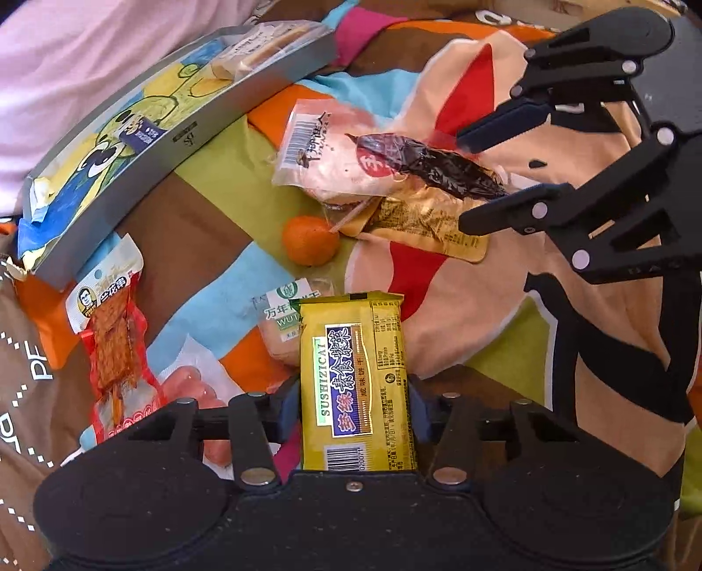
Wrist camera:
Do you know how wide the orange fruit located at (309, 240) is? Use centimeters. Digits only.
3.8
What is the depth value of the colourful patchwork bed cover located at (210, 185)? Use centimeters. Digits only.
21.8
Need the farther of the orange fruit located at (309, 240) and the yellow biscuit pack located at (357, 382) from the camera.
orange fruit
